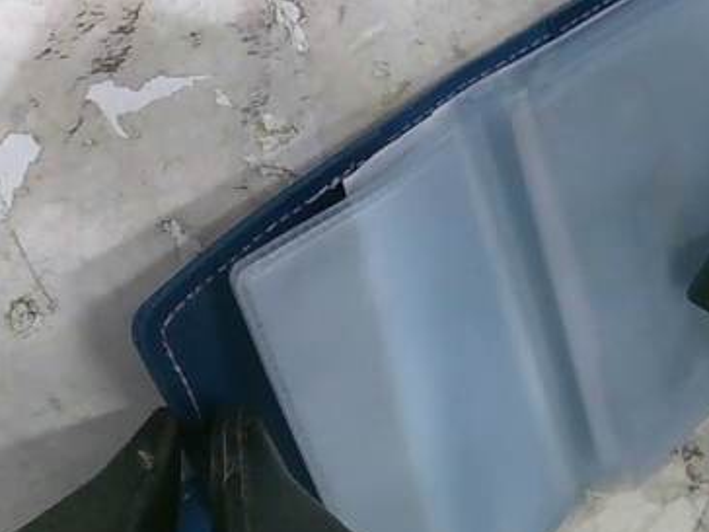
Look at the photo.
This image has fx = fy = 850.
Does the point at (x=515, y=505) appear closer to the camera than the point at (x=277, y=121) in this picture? No
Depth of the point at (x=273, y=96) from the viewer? Around 15.1 centimetres
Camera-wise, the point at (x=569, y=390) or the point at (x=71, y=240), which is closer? The point at (x=71, y=240)
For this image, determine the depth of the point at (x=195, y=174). Around 14.6 centimetres
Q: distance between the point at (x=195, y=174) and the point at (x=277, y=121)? Around 1.8 centimetres
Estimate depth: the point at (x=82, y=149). Around 13.5 centimetres
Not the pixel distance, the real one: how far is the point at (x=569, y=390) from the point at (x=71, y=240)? Around 11.0 centimetres
